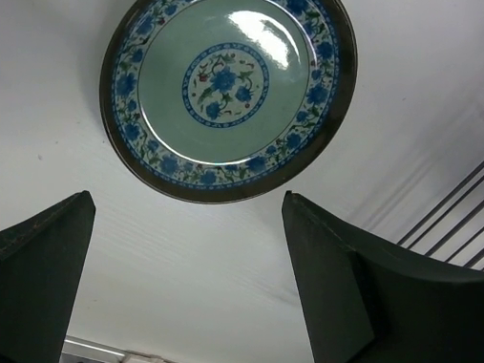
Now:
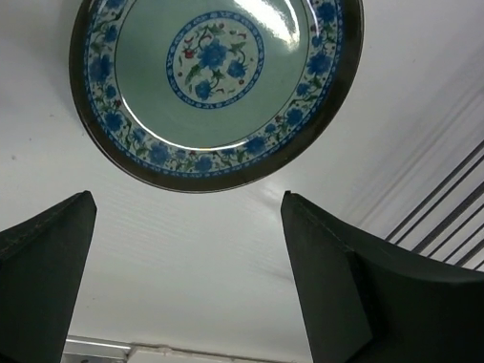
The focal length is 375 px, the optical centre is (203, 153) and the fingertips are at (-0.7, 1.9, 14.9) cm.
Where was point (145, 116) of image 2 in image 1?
[160, 129]
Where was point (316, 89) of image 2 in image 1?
[314, 117]
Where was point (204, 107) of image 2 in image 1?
[213, 126]
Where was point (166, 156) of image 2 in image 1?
[175, 167]
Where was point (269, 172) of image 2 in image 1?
[268, 189]
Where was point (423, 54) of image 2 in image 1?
[412, 93]
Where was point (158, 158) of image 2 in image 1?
[168, 168]
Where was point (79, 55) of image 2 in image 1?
[109, 71]
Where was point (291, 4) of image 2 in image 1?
[294, 41]
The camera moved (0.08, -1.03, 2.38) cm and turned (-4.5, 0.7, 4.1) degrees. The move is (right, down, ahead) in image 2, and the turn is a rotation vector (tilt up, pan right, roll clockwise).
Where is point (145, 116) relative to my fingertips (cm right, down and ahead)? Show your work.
Match in image 1: (160, 129)
Lens distortion: small
Without the rotation = (160, 129) rotated by (4.5, -0.7, -4.1) degrees = (152, 103)
Parallax in y = 103 - 116 = -13 px
Pixels from centre = 103 - 153 = -50 px
Depth = (focal length * move down - pixels from centre * move ahead) / parallax = (375 * (-1.03) - (-50) * 2.38) / (-13) = (-386.25 - (-119)) / (-13) = -267.25 / (-13) = 20.6 cm
Right of the camera = (x - centre x) * depth / focal length = (145 - 203) * 20.6 / 375 = -3.2 cm
Down from the camera = (y - centre y) * depth / focal length = (116 - 153) * 20.6 / 375 = -2.0 cm
From the fingertips = (right, down, depth) - fingertips = (-3.2, -2.0, 20.6) - (-0.7, 1.9, 14.9) = (-2.5, -3.9, 5.7) cm
If I closed now, would that point be between the fingertips? no
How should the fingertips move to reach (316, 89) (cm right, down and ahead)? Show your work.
Match in image 1: (314, 117)
Lens distortion: small
Without the rotation = (314, 117) rotated by (4.5, -0.7, -4.1) degrees = (306, 79)
Parallax in x = 306 - 316 = -10 px
Pixels from centre = 306 - 203 = 103 px
Depth = (focal length * move right - pixels from centre * move ahead) / parallax = (375 * 0.08 - 103 * 2.38) / (-10) = (30 - 245.14) / (-10) = -215.14 / (-10) = 21.5 cm
Right of the camera = (x - centre x) * depth / focal length = (316 - 203) * 21.5 / 375 = 6.5 cm
Down from the camera = (y - centre y) * depth / focal length = (89 - 153) * 21.5 / 375 = -3.7 cm
From the fingertips = (right, down, depth) - fingertips = (6.5, -3.7, 21.5) - (-0.7, 1.9, 14.9) = (7.2, -5.6, 6.6) cm
If I closed now, would that point be between the fingertips? no
